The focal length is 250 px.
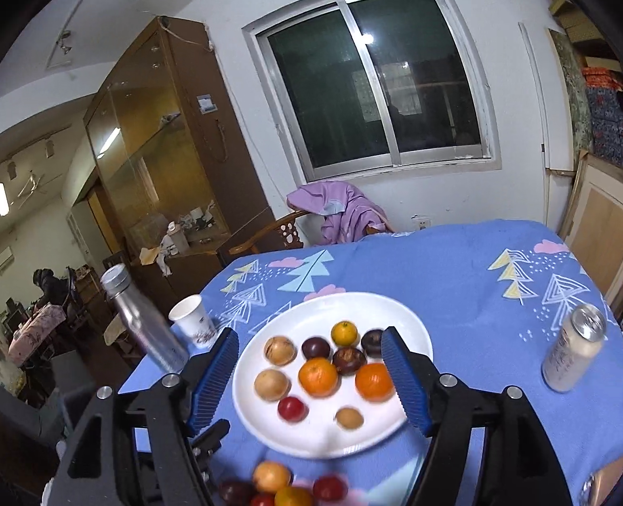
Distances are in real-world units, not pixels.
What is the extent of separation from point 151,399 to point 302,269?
1.648ft

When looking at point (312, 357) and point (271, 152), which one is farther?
point (271, 152)

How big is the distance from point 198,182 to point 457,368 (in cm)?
128.9

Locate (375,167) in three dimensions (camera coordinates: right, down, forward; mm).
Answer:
(371, -502, 1361)

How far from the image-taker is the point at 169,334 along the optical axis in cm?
38.3

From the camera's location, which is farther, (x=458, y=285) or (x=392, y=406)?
(x=458, y=285)

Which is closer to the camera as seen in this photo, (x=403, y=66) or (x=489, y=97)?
(x=489, y=97)

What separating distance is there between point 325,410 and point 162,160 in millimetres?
1481

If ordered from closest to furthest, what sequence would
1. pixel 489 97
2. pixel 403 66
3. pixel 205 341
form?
pixel 205 341, pixel 489 97, pixel 403 66

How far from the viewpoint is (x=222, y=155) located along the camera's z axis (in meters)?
1.207

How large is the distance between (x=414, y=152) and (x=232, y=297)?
1.203 metres

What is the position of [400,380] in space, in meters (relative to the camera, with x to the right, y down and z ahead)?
(0.037, 0.052, 0.089)

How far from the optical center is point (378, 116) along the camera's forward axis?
3.982 feet

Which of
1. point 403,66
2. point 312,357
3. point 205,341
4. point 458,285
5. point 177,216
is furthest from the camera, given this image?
point 177,216

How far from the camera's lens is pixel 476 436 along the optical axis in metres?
0.160

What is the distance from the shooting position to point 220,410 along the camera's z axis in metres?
0.289

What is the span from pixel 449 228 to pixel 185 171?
125.1cm

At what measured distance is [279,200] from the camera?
5.074 feet

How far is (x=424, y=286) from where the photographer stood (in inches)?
15.40

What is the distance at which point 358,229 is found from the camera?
0.990 metres

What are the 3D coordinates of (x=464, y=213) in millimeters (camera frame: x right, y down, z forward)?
(828, -223, 1156)

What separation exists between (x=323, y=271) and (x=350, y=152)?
110.4cm

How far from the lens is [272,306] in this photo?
1.576 ft
